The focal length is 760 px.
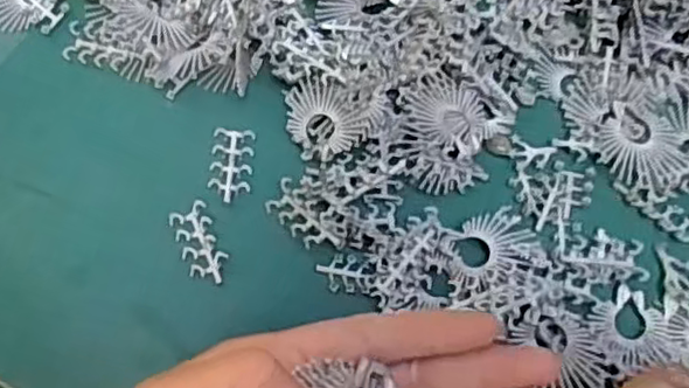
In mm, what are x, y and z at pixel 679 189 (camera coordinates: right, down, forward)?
(162, -3, 405)

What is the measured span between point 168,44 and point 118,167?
67 millimetres

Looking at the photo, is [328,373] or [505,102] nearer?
[328,373]

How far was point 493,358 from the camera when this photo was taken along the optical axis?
0.779ft

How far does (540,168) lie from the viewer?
393mm

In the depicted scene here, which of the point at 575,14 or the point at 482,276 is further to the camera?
the point at 575,14

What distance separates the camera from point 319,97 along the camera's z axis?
36.8 cm

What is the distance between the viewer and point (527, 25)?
1.340ft

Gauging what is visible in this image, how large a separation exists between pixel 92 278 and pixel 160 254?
0.115 feet

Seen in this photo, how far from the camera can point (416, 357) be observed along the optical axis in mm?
235

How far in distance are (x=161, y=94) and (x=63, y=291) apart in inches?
4.33

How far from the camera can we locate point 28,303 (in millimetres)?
351

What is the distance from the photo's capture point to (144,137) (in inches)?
14.77

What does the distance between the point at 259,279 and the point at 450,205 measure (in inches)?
4.01

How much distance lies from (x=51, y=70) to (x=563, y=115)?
0.862 feet

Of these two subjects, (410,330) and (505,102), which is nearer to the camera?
(410,330)

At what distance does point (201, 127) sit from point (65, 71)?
78mm

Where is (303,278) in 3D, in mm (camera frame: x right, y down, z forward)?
(-21, 40, 367)

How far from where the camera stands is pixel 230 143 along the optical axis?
37.7 centimetres

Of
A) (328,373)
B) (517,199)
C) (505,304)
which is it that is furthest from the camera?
(517,199)

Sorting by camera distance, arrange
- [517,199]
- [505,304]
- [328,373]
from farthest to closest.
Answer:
[517,199], [505,304], [328,373]

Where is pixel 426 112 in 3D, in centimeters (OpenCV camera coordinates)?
(3.9, -4.0, 38.0)

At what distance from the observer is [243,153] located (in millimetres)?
378
